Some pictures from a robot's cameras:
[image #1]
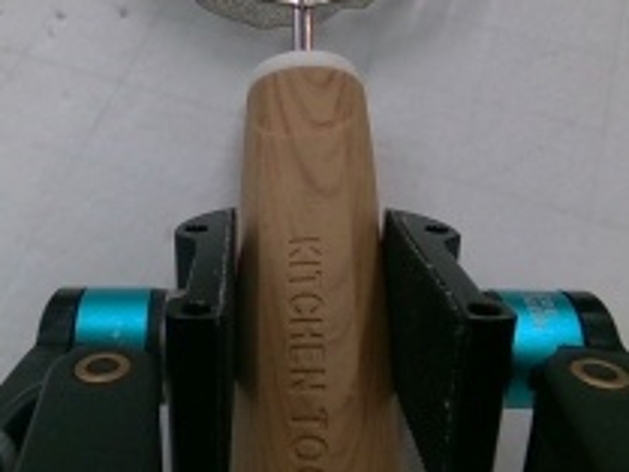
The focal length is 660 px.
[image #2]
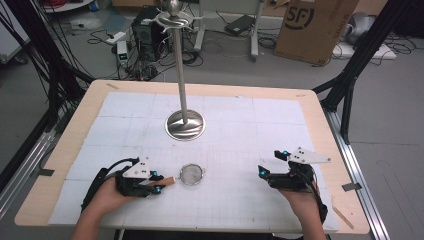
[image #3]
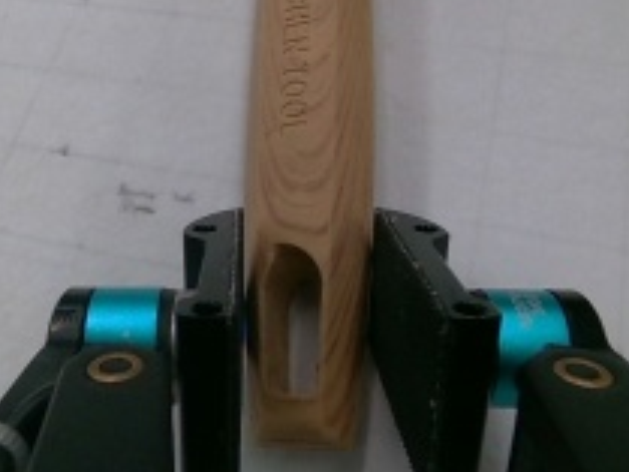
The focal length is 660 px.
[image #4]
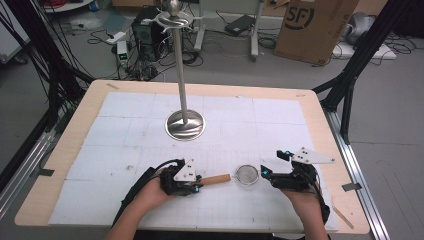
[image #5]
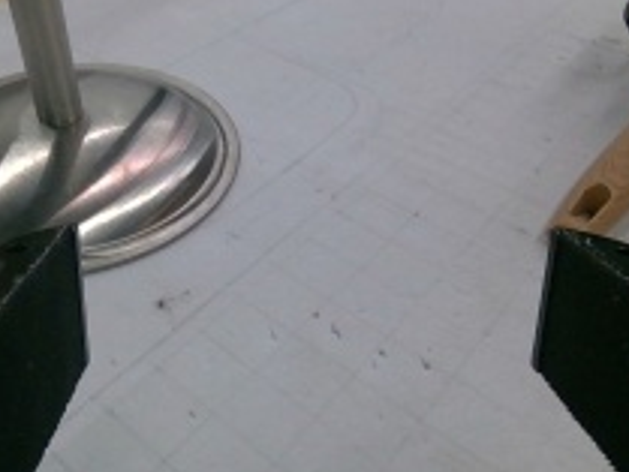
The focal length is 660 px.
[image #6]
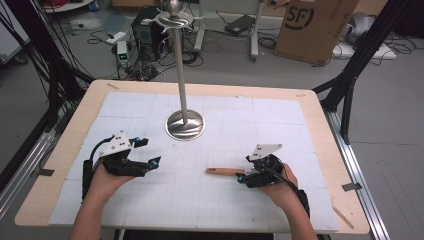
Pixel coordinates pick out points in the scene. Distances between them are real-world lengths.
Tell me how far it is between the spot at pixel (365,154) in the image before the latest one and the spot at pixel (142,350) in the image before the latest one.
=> about 13.8 centimeters
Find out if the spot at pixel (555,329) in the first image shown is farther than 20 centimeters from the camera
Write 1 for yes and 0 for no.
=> 0
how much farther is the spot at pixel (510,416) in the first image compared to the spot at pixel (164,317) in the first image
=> about 2.1 centimeters
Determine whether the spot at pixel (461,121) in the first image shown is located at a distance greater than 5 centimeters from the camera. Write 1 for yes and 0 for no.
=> 1
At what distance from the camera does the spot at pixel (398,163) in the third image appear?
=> about 12.8 centimeters
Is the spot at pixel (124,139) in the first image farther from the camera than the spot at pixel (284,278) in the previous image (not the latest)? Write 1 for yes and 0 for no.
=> 0
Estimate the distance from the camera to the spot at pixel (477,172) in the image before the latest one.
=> about 29.2 centimeters
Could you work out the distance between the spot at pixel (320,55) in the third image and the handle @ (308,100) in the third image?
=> about 0.8 centimeters
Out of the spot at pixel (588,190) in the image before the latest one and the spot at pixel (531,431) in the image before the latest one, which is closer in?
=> the spot at pixel (531,431) in the image before the latest one
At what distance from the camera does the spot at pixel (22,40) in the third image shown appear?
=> about 14.7 centimeters
